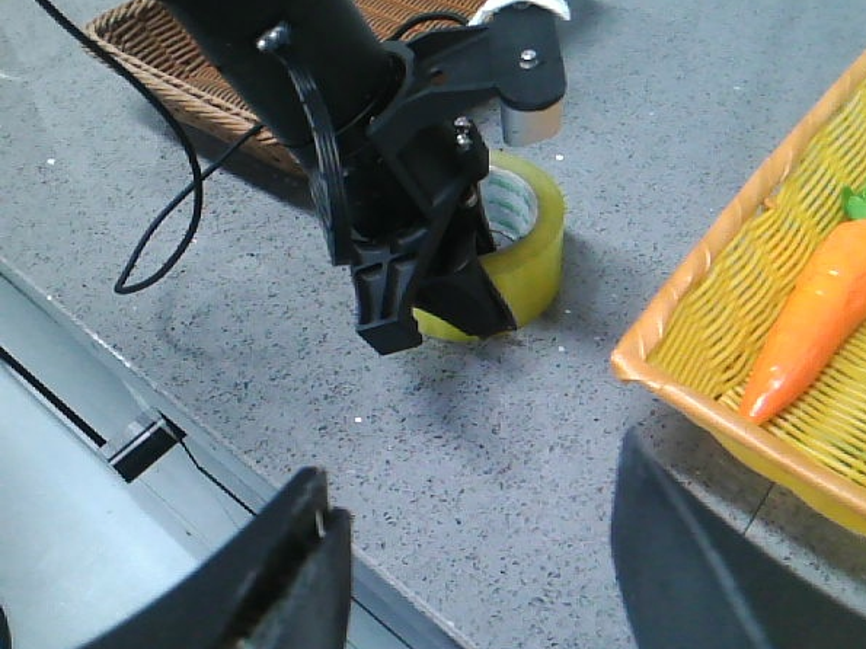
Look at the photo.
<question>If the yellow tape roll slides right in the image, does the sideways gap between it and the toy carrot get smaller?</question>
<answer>Yes.</answer>
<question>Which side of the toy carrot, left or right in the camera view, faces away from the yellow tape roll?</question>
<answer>Right.</answer>
